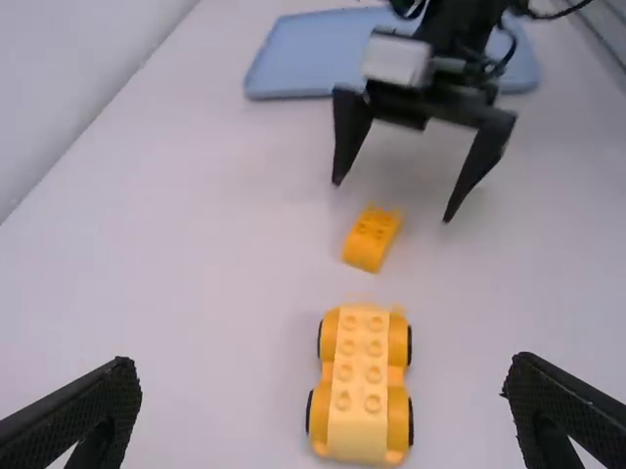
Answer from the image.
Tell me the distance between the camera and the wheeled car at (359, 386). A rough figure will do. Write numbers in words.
eight inches

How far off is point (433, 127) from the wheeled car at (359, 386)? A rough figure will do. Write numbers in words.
twelve inches

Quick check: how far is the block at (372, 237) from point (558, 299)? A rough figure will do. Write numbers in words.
six inches

